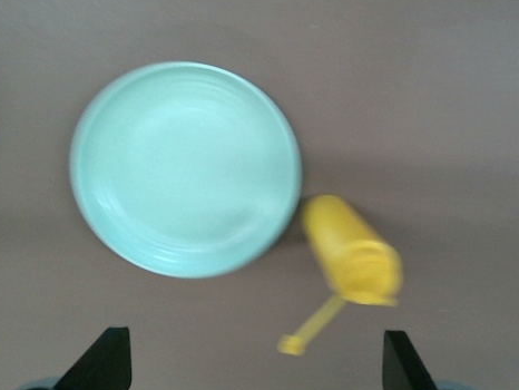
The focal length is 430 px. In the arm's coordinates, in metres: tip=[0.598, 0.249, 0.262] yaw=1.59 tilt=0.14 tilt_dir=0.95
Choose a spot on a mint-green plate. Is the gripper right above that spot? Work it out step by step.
Mint-green plate: pixel (187, 174)
Where the gripper would land: (246, 192)
Gap right in the image ≈ -0.056 m
Gap up in the image ≈ 0.020 m
Image right, in the arm's axes = (cos(yaw), sin(yaw)) = (cos(1.59), sin(1.59)) = (-0.019, 1.000)
Image up, in the arm's axes = (-sin(yaw), cos(yaw)) = (-1.000, -0.019)
Move = gap right · image right + gap up · image up = -0.056 · (-0.019, 1.000) + 0.020 · (-1.000, -0.019) = (-0.019, -0.056) m
New position = tip + move = (0.598, 0.249) + (-0.019, -0.056) = (0.579, 0.193) m
Length of the move = √((-0.019)² + (-0.056)²) = 0.059 m
Lined up (within 0.02 m)? 0.059 ≥ 0.02, so no
